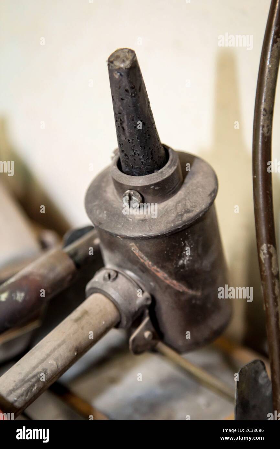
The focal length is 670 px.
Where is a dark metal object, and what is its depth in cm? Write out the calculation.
Position in the image: (168, 246)
Endpoints: (116, 158), (204, 343)
Apparent size = √((204 − 116)² + (343 − 158)²) = 205 px
Actual size ≈ 10.4 cm
Depth = focal length × actual size / apparent size = 670 × 10.4 / 205 = 34.0 cm
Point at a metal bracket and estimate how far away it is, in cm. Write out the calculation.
Position in the image: (120, 293)
Endpoints: (95, 273), (142, 312)
Apparent size = √((142 − 95)² + (312 − 273)²) = 61 px
Actual size ≈ 3.2 cm
Depth = focal length × actual size / apparent size = 670 × 3.2 / 61 = 35.1 cm
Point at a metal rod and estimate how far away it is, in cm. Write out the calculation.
Position in the image: (134, 117)
Endpoints: (119, 49), (145, 174)
Apparent size = √((145 − 119)² + (174 − 49)²) = 128 px
Actual size ≈ 5.9 cm
Depth = focal length × actual size / apparent size = 670 × 5.9 / 128 = 30.9 cm
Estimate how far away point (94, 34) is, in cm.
42.2
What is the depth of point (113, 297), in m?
0.35
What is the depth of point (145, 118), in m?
0.31
